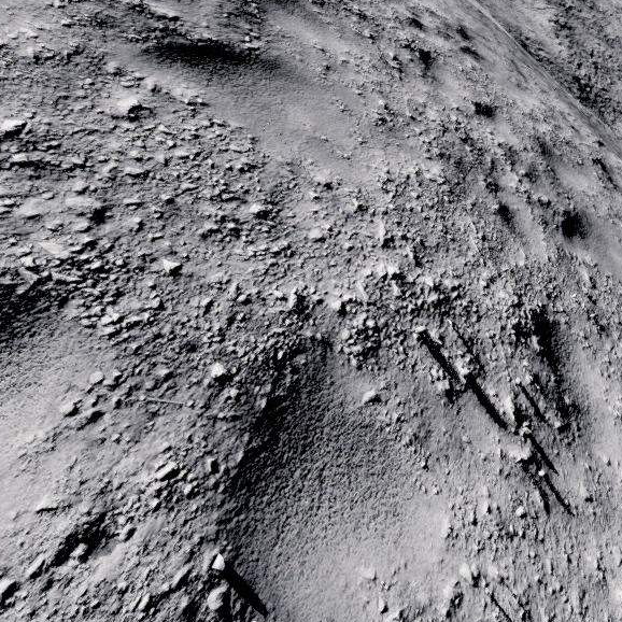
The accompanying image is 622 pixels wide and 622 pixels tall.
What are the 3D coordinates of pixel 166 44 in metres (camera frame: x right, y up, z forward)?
(-0.93, 1.70, 2.24)

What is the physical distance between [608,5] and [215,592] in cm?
12759

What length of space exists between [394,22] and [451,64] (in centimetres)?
100

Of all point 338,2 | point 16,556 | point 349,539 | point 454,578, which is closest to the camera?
point 16,556

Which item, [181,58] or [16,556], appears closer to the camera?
[16,556]

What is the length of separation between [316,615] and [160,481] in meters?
0.67

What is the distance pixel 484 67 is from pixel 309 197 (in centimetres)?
606

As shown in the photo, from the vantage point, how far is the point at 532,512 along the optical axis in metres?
1.70

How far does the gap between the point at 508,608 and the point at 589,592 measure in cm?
56

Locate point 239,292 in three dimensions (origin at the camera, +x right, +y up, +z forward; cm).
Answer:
(-33, 8, 157)

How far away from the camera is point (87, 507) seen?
961 millimetres

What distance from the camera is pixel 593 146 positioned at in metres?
6.94

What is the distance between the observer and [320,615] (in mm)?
1088

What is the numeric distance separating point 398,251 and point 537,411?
1.29 metres

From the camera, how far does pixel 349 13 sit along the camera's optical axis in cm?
416

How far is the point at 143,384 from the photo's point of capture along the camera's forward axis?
119cm

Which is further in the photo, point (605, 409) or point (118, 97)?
point (605, 409)

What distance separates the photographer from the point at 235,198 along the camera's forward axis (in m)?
1.86

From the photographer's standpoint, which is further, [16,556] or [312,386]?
[312,386]

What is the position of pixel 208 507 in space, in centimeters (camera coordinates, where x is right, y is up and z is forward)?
(-34, -64, 110)

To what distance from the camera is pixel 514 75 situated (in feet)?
24.7

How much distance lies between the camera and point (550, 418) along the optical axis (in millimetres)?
2133

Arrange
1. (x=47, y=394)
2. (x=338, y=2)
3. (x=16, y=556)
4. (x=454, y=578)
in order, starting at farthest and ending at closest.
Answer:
(x=338, y=2) → (x=454, y=578) → (x=47, y=394) → (x=16, y=556)
